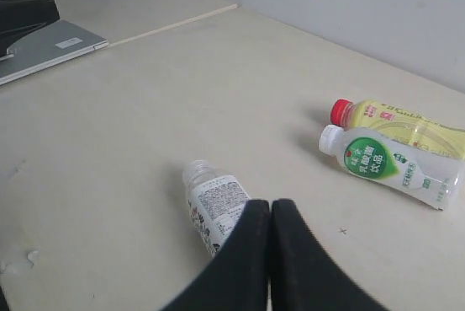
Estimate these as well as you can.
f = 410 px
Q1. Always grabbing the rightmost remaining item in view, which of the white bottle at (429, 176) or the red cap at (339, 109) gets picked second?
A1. the red cap

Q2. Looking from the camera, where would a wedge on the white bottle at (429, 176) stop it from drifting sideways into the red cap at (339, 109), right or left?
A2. left

